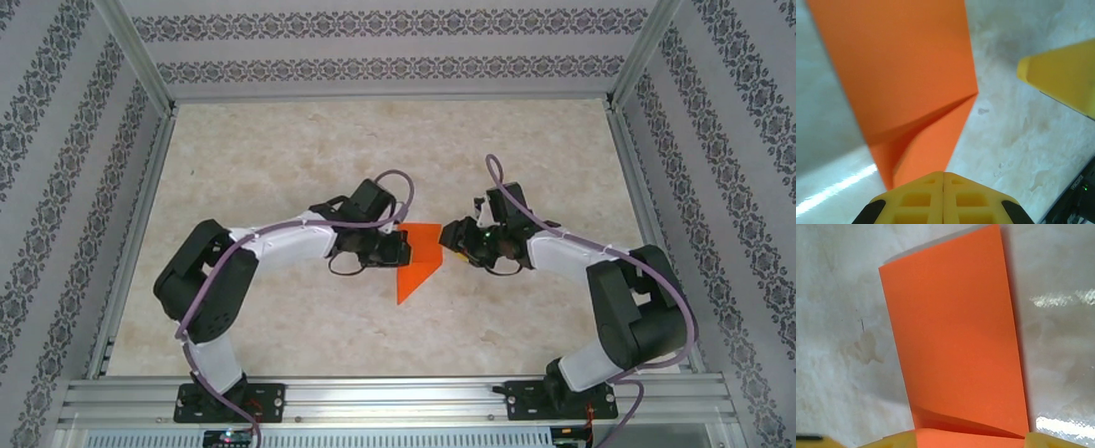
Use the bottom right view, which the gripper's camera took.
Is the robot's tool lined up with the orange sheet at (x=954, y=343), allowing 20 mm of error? yes
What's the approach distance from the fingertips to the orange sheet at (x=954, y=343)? approx. 6.6 cm
